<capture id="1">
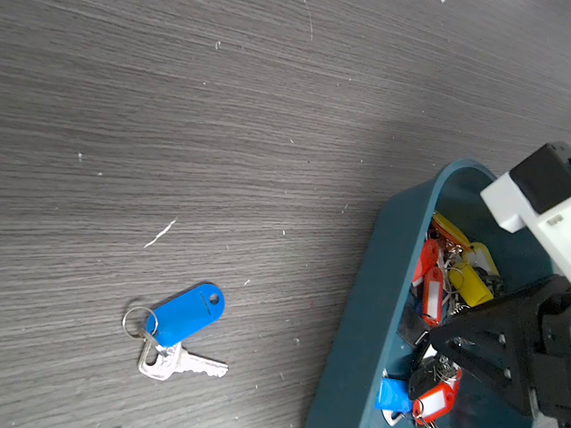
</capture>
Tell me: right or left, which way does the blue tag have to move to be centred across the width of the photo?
right
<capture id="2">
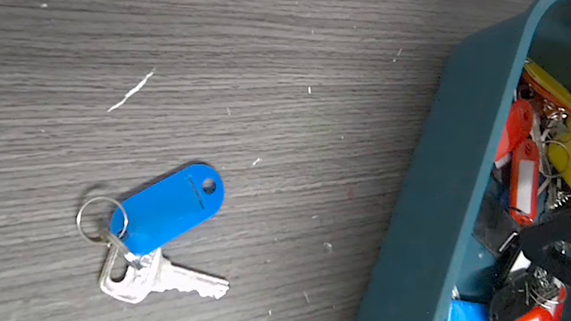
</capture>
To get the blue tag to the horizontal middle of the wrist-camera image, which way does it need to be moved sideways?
right
